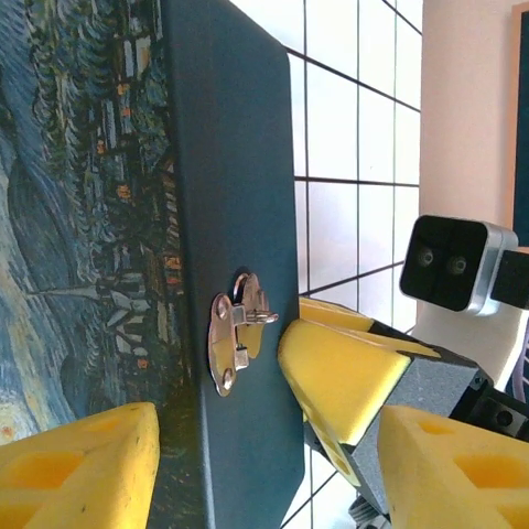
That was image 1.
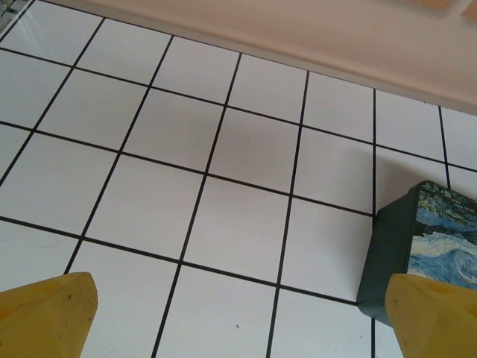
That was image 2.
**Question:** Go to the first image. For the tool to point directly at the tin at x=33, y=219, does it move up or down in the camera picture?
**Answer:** Nudge it up.

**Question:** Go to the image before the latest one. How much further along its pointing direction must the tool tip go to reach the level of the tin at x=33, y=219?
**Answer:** About 25 millimetres along the axis.

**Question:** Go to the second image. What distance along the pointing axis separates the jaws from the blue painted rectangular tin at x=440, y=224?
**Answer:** The blue painted rectangular tin at x=440, y=224 is 147 millimetres ahead.

